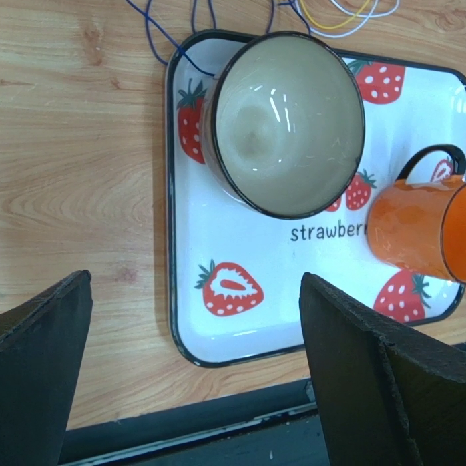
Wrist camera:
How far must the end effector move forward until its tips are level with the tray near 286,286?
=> 0.132 m
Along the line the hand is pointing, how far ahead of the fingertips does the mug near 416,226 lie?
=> 0.163 m
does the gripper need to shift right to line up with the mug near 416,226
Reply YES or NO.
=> YES
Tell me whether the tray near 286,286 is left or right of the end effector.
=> Right
